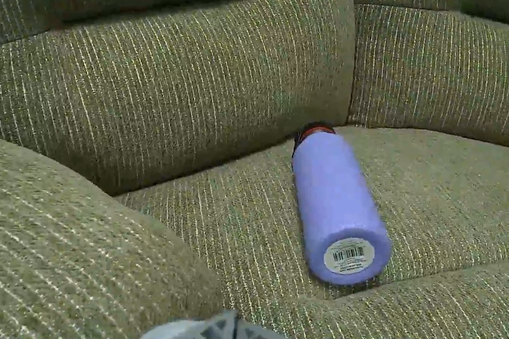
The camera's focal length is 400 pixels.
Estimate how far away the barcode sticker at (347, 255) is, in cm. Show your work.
True span: about 4.4 cm
Endpoints: (324, 262), (373, 248)
Span in pixels = sqrt((373 - 324)^2 + (262 - 248)^2) = 51 px
Depth = focal length * true span / span in pixels = 400 * 4.4 / 51 = 34.5 cm
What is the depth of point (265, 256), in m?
0.391
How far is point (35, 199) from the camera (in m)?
0.229
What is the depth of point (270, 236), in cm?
41.3
